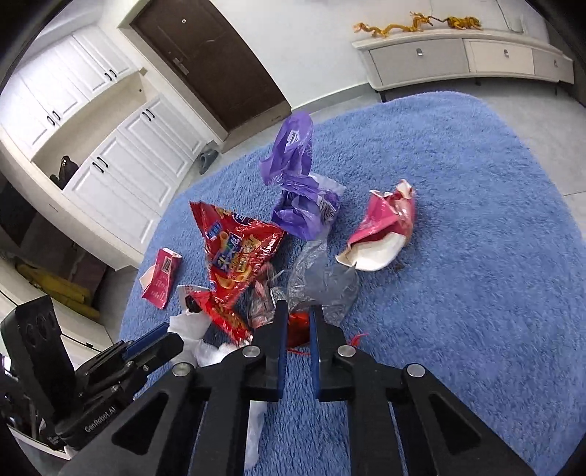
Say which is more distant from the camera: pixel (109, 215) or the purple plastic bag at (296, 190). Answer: Probably pixel (109, 215).
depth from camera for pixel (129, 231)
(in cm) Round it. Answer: Around 135 cm.
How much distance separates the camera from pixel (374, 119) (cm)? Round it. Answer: Its depth is about 22 cm.
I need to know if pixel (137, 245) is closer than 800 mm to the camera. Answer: no
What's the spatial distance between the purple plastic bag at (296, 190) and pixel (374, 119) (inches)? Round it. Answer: The distance is about 6 in.
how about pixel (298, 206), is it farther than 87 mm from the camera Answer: yes
